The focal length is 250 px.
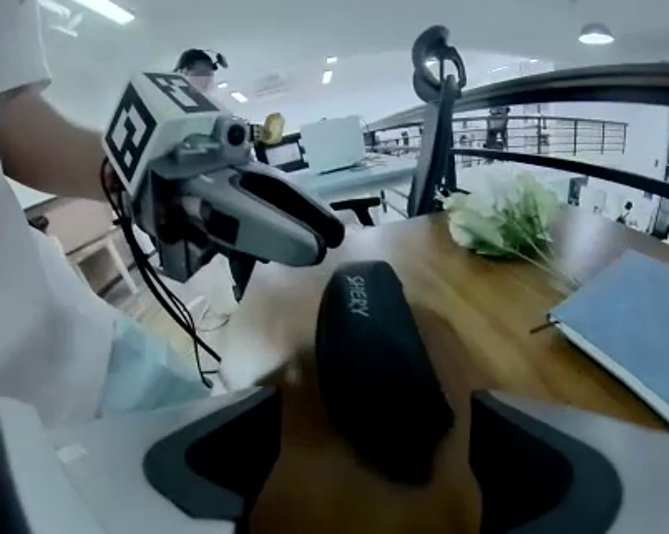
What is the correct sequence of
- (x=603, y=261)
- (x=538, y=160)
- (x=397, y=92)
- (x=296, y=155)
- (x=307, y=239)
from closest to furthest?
(x=307, y=239) → (x=603, y=261) → (x=538, y=160) → (x=296, y=155) → (x=397, y=92)

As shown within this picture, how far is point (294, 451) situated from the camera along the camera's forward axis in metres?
0.140

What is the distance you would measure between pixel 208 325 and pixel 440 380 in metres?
1.791

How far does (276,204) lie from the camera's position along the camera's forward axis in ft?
0.701

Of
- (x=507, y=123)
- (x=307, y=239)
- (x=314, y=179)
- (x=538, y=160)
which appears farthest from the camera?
(x=507, y=123)

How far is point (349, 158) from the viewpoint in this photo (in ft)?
3.906

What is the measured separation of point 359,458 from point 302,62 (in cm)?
467.9

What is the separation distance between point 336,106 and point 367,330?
197.12 inches

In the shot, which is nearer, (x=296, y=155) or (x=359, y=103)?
(x=296, y=155)

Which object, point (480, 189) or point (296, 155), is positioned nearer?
point (480, 189)

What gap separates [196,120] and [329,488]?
249mm

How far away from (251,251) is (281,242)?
0.021 meters

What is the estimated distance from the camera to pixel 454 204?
0.283 metres

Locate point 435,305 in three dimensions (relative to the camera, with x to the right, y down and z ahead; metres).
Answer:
(0.098, 0.038, 0.229)

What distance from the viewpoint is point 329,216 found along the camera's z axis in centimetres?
19.9

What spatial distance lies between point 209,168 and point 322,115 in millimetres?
4934

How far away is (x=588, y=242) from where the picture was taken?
234mm

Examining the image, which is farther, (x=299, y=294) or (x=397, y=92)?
(x=397, y=92)

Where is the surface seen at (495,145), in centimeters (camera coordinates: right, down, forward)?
(270.7, -215.6, 352.3)

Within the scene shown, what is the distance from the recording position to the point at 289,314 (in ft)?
0.897

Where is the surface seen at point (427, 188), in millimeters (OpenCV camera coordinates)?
(207, -182, 529)

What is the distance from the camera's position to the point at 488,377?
0.480ft

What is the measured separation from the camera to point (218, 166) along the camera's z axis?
176mm
